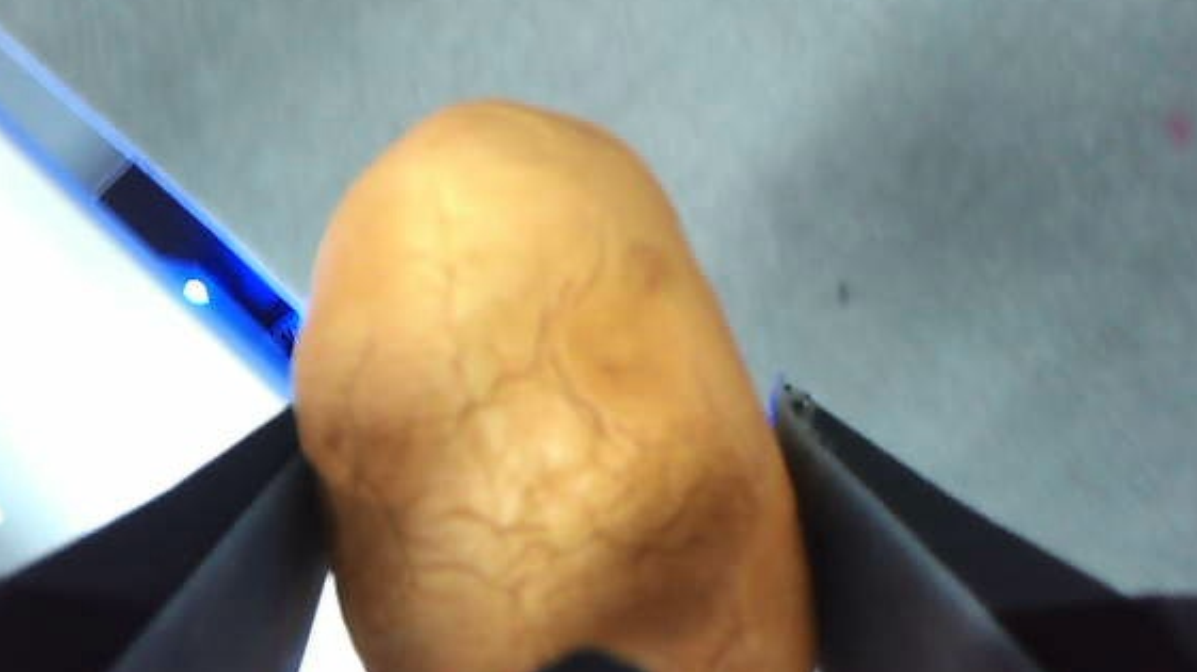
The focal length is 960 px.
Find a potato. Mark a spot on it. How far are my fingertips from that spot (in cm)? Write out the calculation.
Where the fingertips would meet: pixel (575, 406), depth ≈ 13.4 cm
Potato: pixel (549, 491), depth ≈ 8.9 cm
Ahead = object depth − fingertip depth = 8.9 − 13.4 = -4.5 cm
Right of the fingertips ≈ -0.2 cm
Down from the fingertips ≈ -0.1 cm
Total distance = √(ahead² + right² + down²) = √((-4.5)² + (-0.2)² + (-0.1)²) = 4.5 cm
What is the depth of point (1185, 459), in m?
0.34
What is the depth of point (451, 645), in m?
0.09
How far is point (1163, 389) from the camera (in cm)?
34.1
